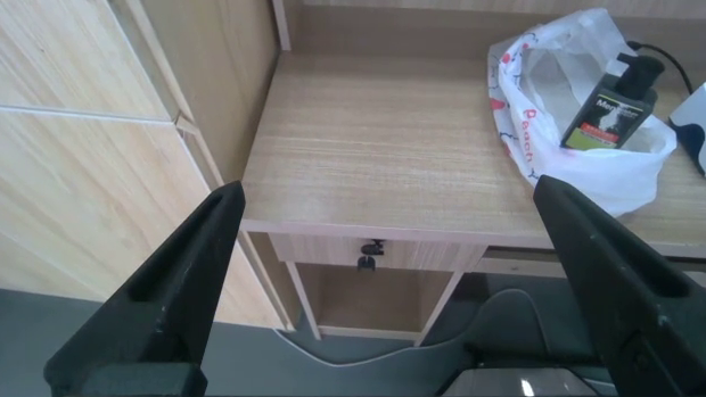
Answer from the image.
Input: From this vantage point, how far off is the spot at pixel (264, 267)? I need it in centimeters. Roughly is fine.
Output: Approx. 70 centimeters.
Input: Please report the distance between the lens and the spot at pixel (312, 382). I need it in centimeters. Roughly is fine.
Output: Approx. 98 centimeters.
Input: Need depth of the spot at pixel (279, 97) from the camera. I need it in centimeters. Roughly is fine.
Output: Approx. 56 centimeters.
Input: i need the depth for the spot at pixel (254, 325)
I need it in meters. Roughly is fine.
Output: Approx. 0.98 meters.
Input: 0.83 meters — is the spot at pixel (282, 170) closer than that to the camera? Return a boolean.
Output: True
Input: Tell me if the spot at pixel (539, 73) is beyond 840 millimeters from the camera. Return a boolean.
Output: False
